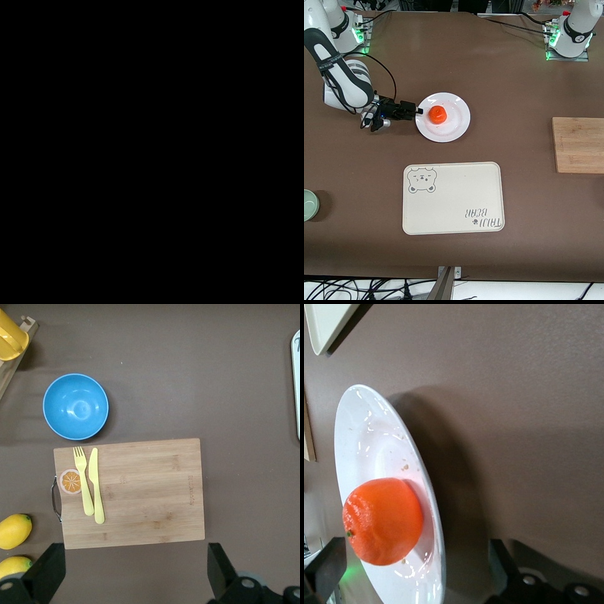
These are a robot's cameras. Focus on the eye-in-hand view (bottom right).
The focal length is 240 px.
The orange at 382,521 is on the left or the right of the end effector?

Left.

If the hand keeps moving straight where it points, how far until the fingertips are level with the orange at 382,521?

0.022 m.

